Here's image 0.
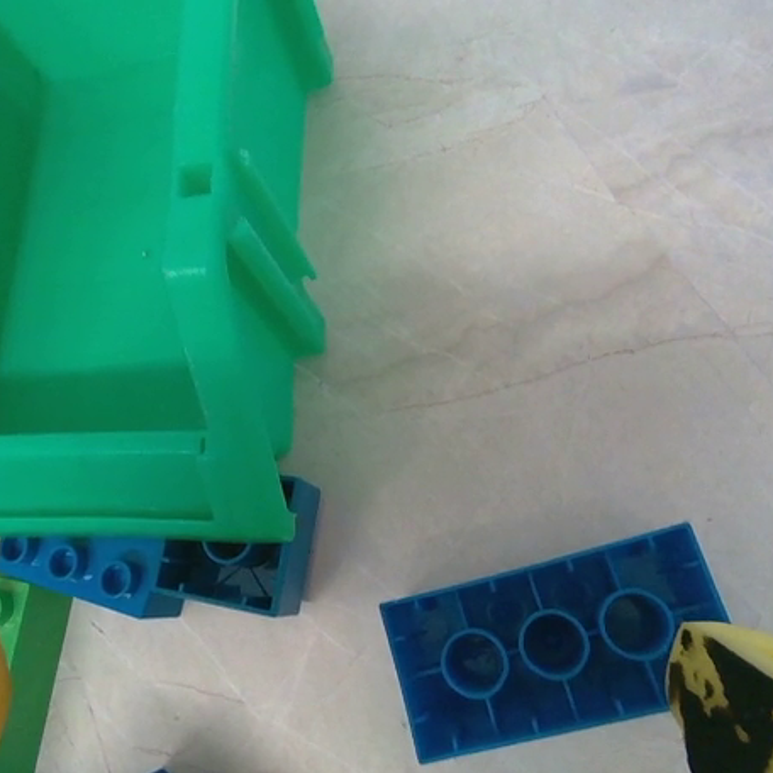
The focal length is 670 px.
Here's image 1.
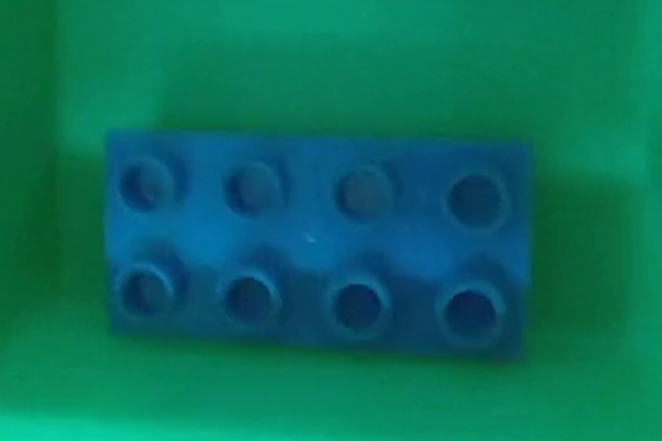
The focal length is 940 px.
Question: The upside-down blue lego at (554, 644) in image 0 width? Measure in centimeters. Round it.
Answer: About 3 centimeters

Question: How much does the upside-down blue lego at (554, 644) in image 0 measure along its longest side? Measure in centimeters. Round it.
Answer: About 6 centimeters

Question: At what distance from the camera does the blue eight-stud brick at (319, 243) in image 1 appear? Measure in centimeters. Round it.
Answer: About 14 centimeters

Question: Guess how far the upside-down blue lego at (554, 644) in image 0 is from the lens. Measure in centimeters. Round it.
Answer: About 13 centimeters

